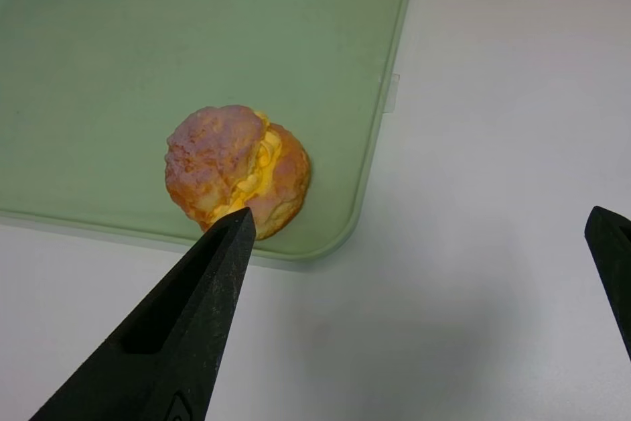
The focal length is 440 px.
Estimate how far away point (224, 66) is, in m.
0.311
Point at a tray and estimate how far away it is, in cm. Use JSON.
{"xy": [84, 72], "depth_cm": 33.4}
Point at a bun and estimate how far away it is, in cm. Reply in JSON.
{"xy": [236, 159], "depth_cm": 21.8}
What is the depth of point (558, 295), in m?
0.224
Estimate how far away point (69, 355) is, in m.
0.258
